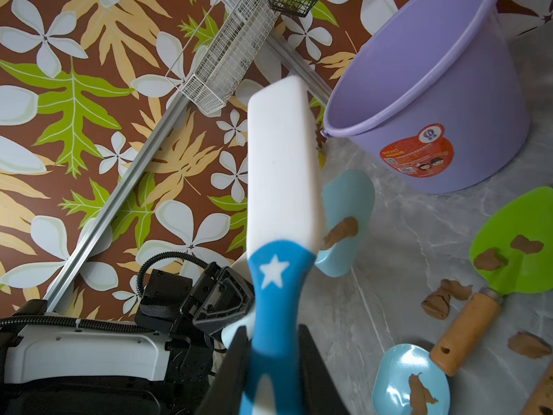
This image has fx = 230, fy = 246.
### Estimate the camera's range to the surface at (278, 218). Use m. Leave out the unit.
0.096

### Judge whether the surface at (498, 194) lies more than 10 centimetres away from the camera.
Yes

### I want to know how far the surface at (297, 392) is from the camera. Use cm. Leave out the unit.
6.9

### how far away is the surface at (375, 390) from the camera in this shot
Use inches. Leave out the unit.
10.8

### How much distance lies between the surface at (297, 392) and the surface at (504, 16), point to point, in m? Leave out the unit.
0.594

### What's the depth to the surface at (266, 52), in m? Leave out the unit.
0.690

